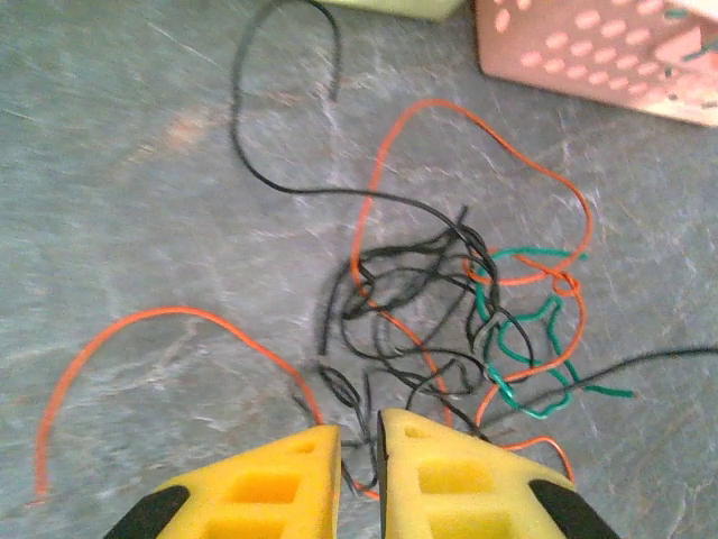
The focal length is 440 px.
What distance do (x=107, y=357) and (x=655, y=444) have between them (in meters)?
0.27

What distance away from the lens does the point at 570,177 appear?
0.787ft

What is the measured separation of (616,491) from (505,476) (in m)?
0.21

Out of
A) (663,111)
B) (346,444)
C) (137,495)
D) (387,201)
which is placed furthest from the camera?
(663,111)

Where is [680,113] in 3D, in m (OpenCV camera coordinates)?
(0.199, -0.095, 0.266)

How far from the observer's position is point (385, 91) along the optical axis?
20.4 cm

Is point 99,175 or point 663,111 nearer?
point 99,175

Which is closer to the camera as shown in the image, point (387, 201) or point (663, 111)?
point (387, 201)

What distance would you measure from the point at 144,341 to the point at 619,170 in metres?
0.26

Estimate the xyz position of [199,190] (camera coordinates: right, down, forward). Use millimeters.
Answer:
(-59, -31, 168)

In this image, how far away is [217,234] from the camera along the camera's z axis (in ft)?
0.55

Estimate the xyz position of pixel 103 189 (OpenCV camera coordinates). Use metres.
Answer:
(-0.089, -0.029, 0.156)

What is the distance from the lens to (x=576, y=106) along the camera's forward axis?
24.8cm

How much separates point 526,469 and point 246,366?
12.1 centimetres

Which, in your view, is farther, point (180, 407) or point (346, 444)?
point (346, 444)

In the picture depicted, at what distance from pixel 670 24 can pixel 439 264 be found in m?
0.13

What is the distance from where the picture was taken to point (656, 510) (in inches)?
9.14

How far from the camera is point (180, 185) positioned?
16.6 cm

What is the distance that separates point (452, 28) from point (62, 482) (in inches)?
9.97

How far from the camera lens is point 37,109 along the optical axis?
15.2 centimetres

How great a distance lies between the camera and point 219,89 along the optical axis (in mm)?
176

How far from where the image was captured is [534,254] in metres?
0.22

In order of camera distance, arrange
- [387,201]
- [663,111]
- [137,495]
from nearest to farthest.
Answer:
[137,495]
[387,201]
[663,111]
